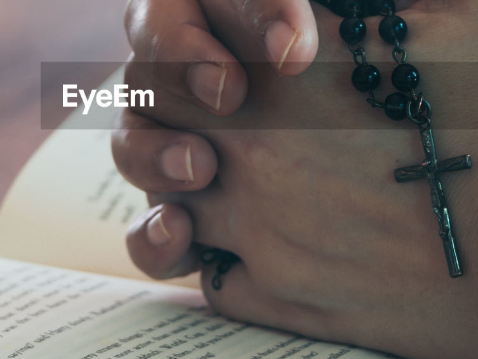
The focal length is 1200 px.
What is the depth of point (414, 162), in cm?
34.3
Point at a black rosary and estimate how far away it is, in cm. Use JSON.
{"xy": [393, 106], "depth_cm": 34.0}
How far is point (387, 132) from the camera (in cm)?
34.7
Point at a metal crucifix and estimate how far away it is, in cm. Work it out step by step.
Pixel: (437, 190)
Opposite edges: (421, 124), (456, 277)
Size in the image = sqrt((456 - 421)^2 + (277 - 124)^2) = 157 px
Real size: about 4.4 cm
Depth = focal length * real size / size in the image = 1200 * 4.4 / 157 = 33.6 cm
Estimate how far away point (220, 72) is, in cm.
36.3
